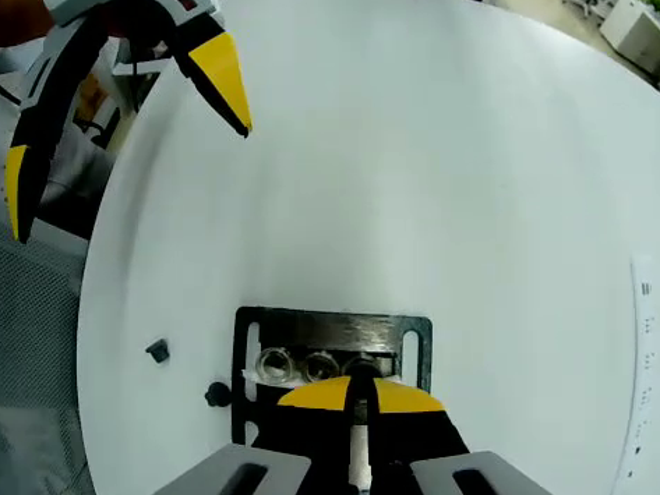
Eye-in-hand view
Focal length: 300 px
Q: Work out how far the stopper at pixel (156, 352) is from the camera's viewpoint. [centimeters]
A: Around 18.6 cm.
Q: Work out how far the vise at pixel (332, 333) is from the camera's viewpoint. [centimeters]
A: Around 15.5 cm.
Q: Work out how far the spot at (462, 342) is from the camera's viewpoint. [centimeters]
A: Around 19.1 cm.
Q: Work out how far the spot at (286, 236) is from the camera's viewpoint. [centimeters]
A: Around 21.8 cm.
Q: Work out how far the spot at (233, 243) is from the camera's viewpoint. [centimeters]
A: Around 21.9 cm.
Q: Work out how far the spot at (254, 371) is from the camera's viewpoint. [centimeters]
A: Around 15.3 cm.
